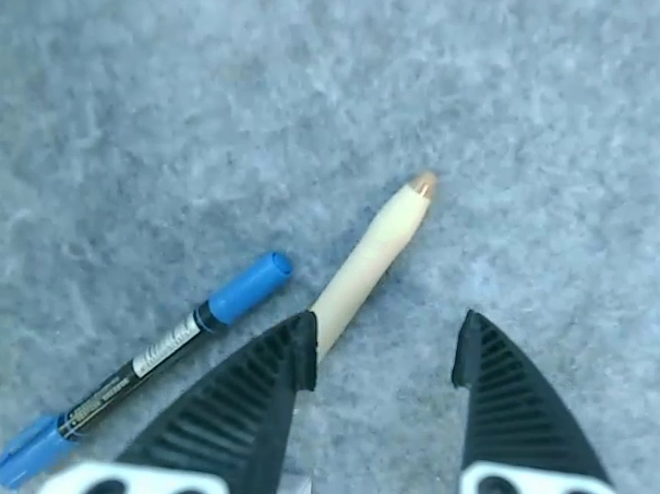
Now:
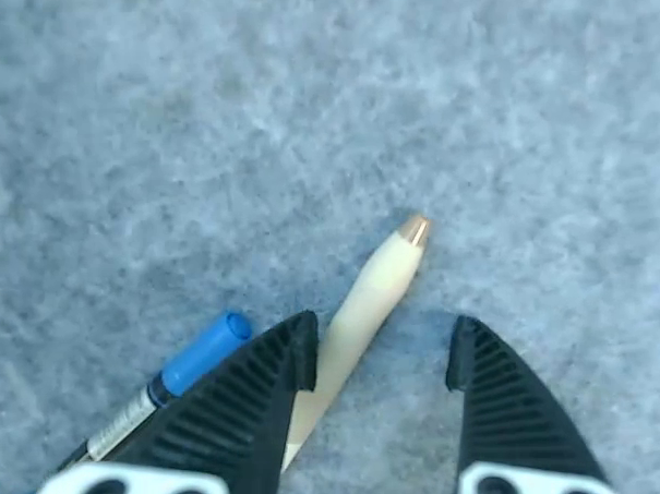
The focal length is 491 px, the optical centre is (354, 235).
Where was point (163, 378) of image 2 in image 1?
[209, 305]
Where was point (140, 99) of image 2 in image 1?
[222, 58]
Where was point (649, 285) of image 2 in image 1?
[646, 255]
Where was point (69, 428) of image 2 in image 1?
[114, 351]
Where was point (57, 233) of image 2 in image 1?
[134, 170]
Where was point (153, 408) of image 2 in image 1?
[197, 330]
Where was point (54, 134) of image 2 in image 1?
[145, 82]
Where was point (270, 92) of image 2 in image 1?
[332, 60]
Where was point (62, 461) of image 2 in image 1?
[105, 380]
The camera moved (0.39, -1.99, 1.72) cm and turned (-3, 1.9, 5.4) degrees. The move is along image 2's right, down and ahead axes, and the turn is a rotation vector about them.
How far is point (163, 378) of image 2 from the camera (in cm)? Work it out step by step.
In image 1: (209, 305)
Lens distortion: small
With the camera's turn undone = (209, 305) rotated by (3, -1.9, -5.4) degrees = (198, 294)
Parallax in y = 294 - 378 = -84 px
Pixels from centre = 294 - 235 = 59 px
Depth = (focal length × move down - pixels from centre × move ahead) / parallax = (491 × (-1.99) - 59 × 1.72) / (-84) = (-977.09 - 101.48) / (-84) = -1078.57 / (-84) = 12.8 cm
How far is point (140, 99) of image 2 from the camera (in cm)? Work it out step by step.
In image 1: (222, 58)
Lens distortion: small
With the camera's turn undone = (222, 58) rotated by (3, -1.9, -5.4) degrees = (184, 41)
Parallax in y = 41 - 99 = -58 px
Pixels from centre = 41 - 235 = -194 px
Depth = (focal length × move down - pixels from centre × move ahead) / parallax = (491 × (-1.99) - (-194) × 1.72) / (-58) = (-977.09 - (-333.68)) / (-58) = -643.41 / (-58) = 11.1 cm
